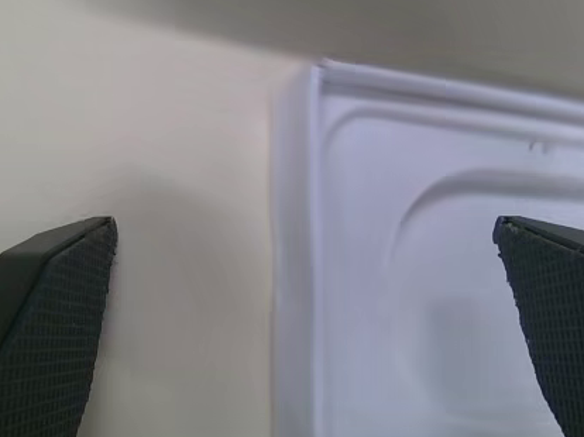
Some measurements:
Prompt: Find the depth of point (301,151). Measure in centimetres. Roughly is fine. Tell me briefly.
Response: From where the picture was taken, point (301,151) is about 11 cm away.

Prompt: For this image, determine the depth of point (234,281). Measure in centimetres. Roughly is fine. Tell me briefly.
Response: In this image, the depth of point (234,281) is roughly 11 cm.

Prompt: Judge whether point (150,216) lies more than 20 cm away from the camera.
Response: No.

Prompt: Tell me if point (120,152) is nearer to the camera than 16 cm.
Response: Yes.

